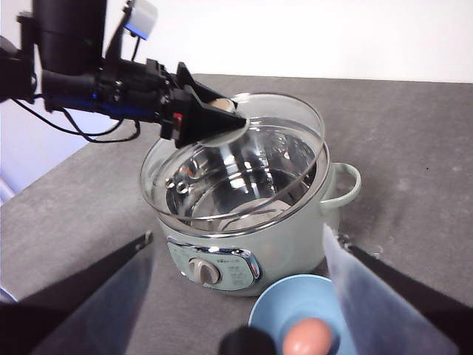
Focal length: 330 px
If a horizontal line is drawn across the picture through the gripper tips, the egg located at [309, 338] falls below it.
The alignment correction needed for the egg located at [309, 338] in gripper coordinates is 7 centimeters to the right and 21 centimeters down.
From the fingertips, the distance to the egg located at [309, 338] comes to 27 centimeters.
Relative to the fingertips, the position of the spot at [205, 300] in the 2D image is lower.
